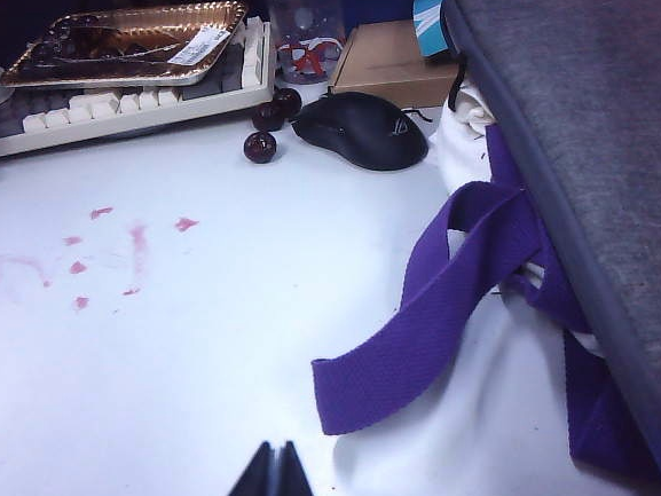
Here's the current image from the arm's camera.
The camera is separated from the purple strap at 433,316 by 22.1 cm.
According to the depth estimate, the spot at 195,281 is 33.7 cm from the camera.
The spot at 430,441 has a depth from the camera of 22.9 cm.
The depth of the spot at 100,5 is 60.5 cm.
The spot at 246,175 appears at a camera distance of 43.3 cm.
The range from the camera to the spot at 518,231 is 25.9 cm.
